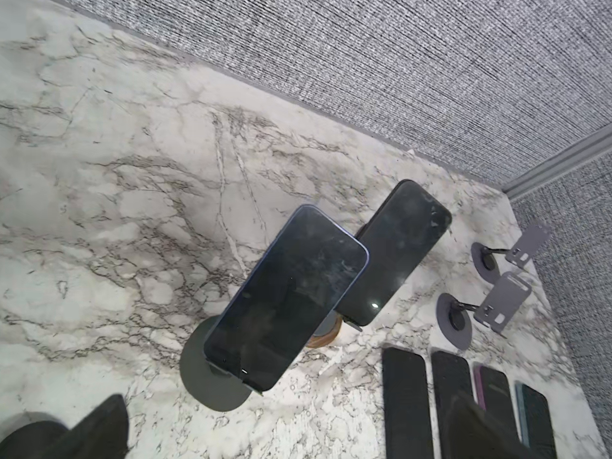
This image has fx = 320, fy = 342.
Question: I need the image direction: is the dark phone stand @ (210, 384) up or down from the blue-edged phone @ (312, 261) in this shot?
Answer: Down.

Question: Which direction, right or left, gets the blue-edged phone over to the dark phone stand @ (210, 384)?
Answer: Left.

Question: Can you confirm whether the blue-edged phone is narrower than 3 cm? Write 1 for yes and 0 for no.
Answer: 0

